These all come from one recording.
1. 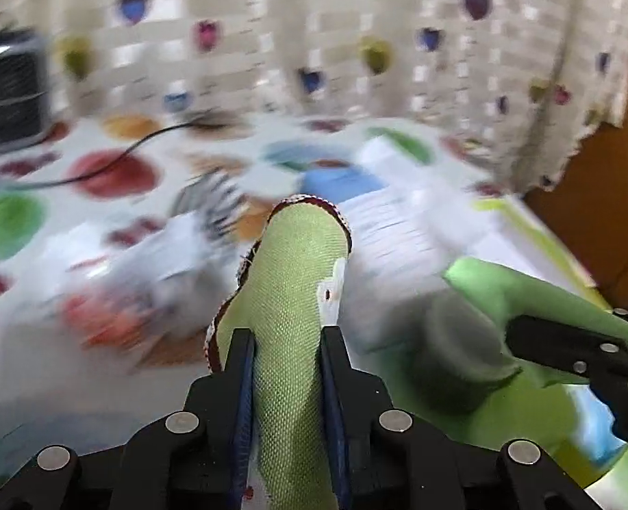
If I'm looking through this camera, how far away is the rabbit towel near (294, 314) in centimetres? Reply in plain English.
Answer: It's 12.0 cm away.
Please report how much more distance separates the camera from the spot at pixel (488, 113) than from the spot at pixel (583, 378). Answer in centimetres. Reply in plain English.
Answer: Close to 73.5 cm.
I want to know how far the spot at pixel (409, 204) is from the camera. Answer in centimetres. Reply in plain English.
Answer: Depth: 29.9 cm.
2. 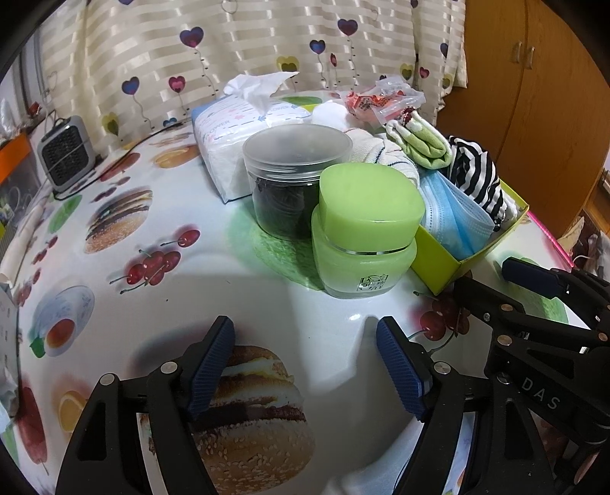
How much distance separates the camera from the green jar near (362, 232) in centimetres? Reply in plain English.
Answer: 9.0 cm, roughly.
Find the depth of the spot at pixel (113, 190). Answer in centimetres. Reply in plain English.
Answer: I'd say 22.9 cm.
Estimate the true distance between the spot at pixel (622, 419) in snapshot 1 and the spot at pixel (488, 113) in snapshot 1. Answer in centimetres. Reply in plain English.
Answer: It comes to 90.5 cm.
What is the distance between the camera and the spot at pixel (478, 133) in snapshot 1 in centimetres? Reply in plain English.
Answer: Roughly 91.5 cm.
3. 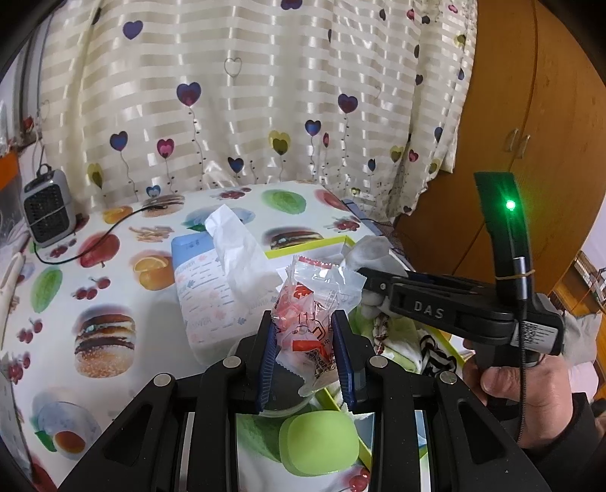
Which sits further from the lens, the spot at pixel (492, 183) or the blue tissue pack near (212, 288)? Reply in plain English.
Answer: The blue tissue pack near (212, 288), I'd say.
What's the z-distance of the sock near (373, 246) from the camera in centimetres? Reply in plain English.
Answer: About 21.1 cm.
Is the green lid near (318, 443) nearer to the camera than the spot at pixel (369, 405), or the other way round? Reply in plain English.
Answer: The nearer one is the spot at pixel (369, 405).
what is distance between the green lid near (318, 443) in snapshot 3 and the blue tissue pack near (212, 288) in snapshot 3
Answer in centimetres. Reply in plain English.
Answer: Straight line: 14.5 cm.
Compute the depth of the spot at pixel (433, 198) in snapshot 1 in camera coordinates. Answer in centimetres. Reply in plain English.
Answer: Roughly 29.6 cm from the viewpoint.
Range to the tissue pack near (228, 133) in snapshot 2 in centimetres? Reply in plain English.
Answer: 14.5 cm.
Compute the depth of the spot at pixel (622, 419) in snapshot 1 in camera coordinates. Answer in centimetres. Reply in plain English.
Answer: 10.5 cm.
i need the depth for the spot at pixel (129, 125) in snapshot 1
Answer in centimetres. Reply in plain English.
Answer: Maybe 46.0 cm.
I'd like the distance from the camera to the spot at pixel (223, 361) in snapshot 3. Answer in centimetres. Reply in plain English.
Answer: It's about 7.9 cm away.
